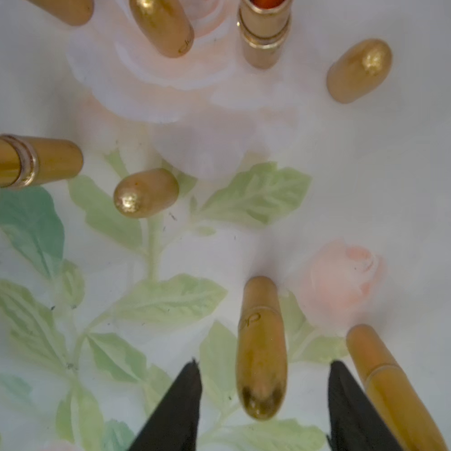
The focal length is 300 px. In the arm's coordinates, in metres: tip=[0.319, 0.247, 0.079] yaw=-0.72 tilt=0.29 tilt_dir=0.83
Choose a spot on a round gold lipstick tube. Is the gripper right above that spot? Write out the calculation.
Round gold lipstick tube: pixel (260, 355)
Where the gripper would land: (265, 368)
Gap right in the image ≈ -0.002 m
Gap up in the image ≈ 0.001 m
Image right, in the arm's axes = (cos(yaw), sin(yaw)) = (cos(-0.72), sin(-0.72)) = (0.752, -0.659)
Image up, in the arm's axes = (-sin(yaw), cos(yaw)) = (0.659, 0.752)
Move = gap right × image right + gap up × image up = -0.002 × (0.752, -0.659) + 0.001 × (0.659, 0.752) = (-0.001, 0.002) m
Goal = tip + move = (0.319, 0.247) + (-0.001, 0.002) = (0.318, 0.249) m
Length of the move = √((-0.001)² + 0.002²) = 0.002 m
Lined up (within 0.02 m)? 0.002 < 0.02, so yes
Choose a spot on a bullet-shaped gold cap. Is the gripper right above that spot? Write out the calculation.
Bullet-shaped gold cap: pixel (360, 71)
Where the gripper would land: (265, 368)
Gap right in the image ≈ 0.035 m
Gap up in the image ≈ 0.092 m
Image right, in the arm's axes = (cos(yaw), sin(yaw)) = (cos(-0.72), sin(-0.72)) = (0.752, -0.659)
Image up, in the arm's axes = (-sin(yaw), cos(yaw)) = (0.659, 0.752)
Move = gap right × image right + gap up × image up = 0.035 × (0.752, -0.659) + 0.092 × (0.659, 0.752) = (0.087, 0.046) m
Goal = tip + move = (0.319, 0.247) + (0.087, 0.046) = (0.406, 0.293) m
Length of the move = √(0.087² + 0.046²) = 0.098 m
Lined up (within 0.02 m)? 0.098 ≥ 0.02, so no
